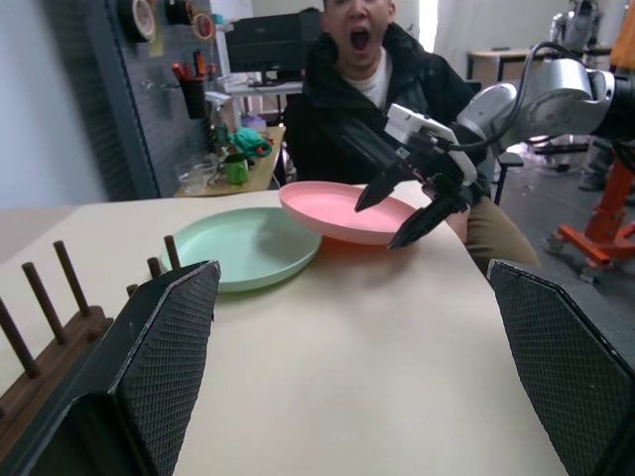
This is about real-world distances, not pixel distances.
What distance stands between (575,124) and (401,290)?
0.237 metres

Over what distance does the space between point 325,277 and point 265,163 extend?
90.9 centimetres

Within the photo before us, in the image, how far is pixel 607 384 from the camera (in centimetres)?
6.2

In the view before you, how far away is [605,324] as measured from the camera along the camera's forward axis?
0.214 feet

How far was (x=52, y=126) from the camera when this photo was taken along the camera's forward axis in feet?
2.846

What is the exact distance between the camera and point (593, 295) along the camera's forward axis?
0.072m

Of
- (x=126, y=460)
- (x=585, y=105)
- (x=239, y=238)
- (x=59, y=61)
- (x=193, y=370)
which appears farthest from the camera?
(x=59, y=61)

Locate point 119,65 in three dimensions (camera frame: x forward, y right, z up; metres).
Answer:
(0.877, -0.444, 0.397)

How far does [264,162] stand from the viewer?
1278 millimetres

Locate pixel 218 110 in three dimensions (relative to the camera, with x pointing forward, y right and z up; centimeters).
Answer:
(129.2, -32.2, 43.2)

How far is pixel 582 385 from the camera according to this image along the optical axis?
67mm

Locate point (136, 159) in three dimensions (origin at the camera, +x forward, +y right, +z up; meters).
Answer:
(0.944, -0.435, 0.198)

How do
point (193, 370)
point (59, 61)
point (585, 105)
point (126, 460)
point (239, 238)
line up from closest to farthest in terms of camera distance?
1. point (126, 460)
2. point (193, 370)
3. point (585, 105)
4. point (239, 238)
5. point (59, 61)

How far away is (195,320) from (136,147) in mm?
972

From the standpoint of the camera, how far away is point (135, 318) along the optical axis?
0.068 m

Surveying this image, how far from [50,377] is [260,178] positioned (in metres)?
0.889

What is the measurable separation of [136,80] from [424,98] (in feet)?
2.246

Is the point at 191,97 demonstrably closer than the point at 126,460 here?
No

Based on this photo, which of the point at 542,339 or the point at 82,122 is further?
the point at 82,122

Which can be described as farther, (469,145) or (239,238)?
(239,238)

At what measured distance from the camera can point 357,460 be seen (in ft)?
0.792

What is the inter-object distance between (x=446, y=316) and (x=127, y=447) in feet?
1.082

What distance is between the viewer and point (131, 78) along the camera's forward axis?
907 mm
